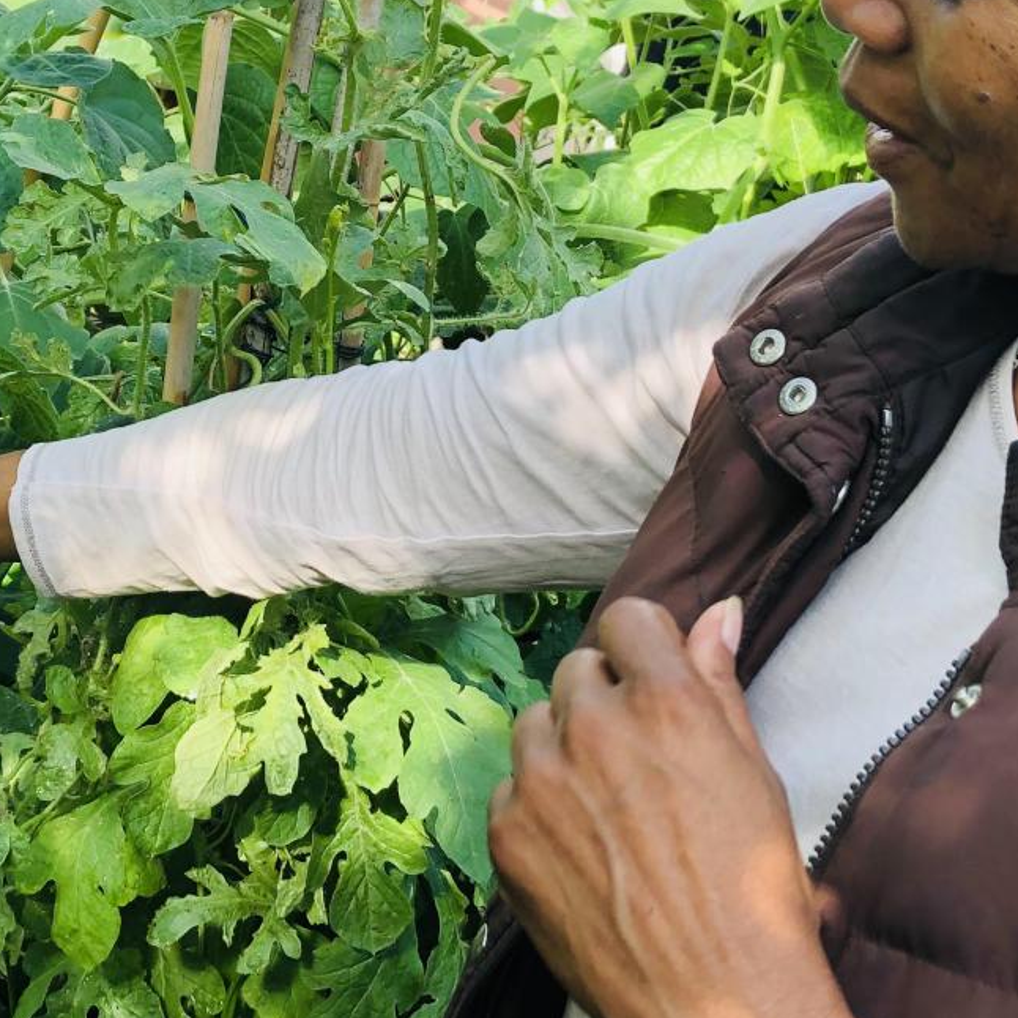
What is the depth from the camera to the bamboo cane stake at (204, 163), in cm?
122.9
